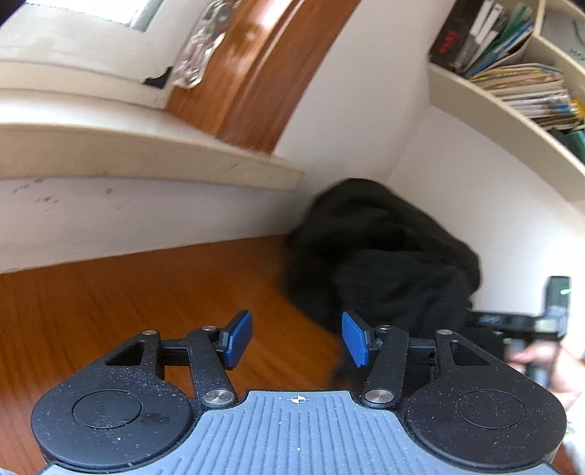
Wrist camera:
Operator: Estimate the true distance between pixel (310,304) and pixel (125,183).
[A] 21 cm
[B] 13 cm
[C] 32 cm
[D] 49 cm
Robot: A
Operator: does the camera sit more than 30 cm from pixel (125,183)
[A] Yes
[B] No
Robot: B
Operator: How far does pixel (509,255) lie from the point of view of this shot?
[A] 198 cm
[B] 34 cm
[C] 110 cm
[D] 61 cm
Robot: D
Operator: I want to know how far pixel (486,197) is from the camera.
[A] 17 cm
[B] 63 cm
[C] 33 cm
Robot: B
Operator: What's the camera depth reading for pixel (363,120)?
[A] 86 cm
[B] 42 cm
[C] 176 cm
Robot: B
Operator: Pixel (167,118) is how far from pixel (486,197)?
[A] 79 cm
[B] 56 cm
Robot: A
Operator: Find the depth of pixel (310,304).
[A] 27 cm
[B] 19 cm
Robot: A
